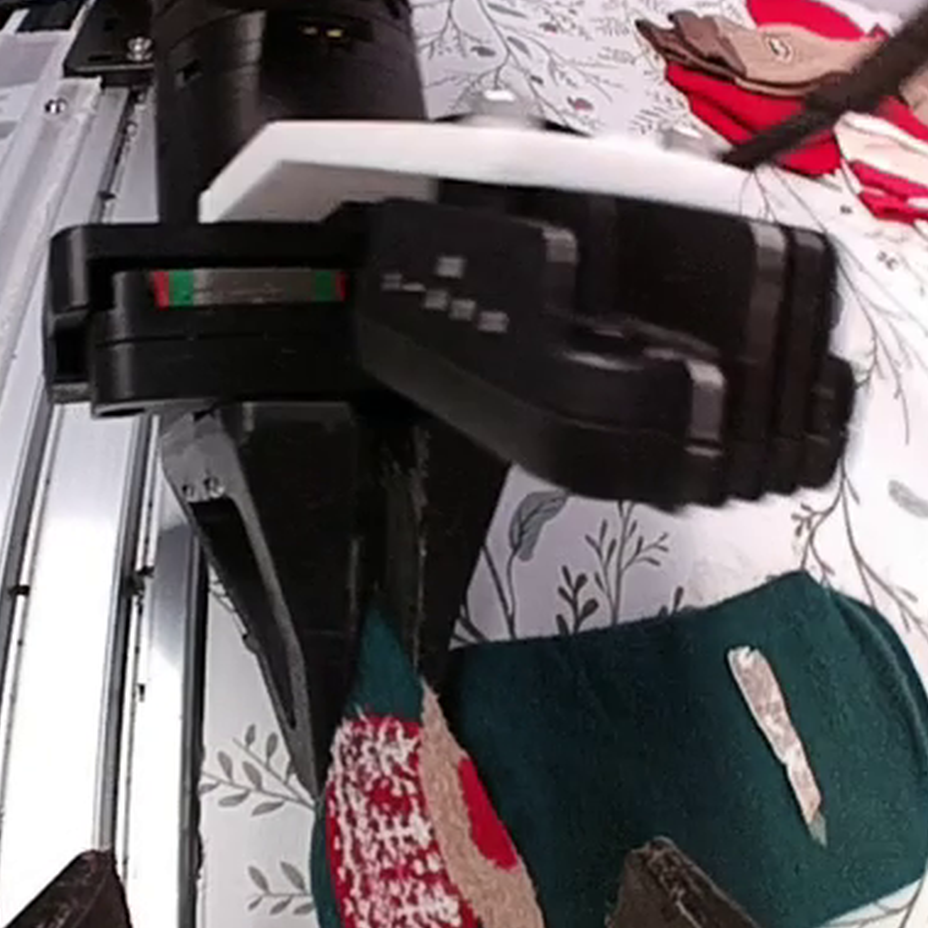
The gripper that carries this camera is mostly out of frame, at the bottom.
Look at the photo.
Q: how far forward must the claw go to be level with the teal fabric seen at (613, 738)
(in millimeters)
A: 68mm
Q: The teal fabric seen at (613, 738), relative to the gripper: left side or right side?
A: right
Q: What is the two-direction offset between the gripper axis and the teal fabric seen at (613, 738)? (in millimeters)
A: 54mm to the right; 42mm down
